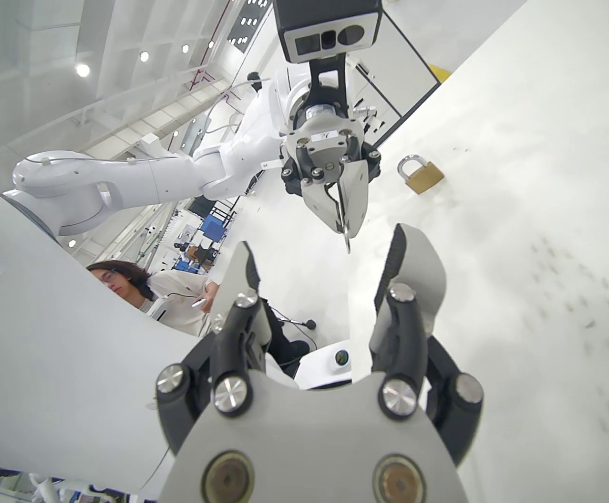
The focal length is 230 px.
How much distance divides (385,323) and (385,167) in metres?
0.45

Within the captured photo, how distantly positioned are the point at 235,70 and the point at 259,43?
0.88 metres

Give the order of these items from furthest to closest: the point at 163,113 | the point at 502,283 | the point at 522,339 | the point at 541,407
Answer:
the point at 163,113 → the point at 502,283 → the point at 522,339 → the point at 541,407

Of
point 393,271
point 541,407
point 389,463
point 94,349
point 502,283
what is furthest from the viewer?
point 94,349

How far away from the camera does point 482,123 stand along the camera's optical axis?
0.949ft

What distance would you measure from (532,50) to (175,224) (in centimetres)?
525.9

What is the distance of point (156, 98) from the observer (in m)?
4.35

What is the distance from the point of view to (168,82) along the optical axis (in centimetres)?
440.8

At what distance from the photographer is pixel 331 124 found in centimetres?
20.6

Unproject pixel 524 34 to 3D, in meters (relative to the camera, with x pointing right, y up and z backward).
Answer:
(0.338, 0.330, -0.282)

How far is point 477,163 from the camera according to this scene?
26.9 centimetres

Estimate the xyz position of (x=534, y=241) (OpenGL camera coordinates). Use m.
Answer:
(0.196, 0.008, -0.182)

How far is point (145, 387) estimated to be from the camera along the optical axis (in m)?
0.28

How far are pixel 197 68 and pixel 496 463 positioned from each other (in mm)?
6784

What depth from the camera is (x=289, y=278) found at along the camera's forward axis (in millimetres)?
2436

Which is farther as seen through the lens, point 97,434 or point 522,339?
point 97,434

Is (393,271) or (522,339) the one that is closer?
(393,271)

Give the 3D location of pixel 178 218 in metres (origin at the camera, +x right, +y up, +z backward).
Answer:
(-2.591, 0.697, -4.629)

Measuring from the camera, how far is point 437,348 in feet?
0.24

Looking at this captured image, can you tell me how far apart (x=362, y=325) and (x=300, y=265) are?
81.62 inches

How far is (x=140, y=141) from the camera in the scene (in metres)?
4.07

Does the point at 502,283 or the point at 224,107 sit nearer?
the point at 502,283

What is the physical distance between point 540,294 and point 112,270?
1.44 metres
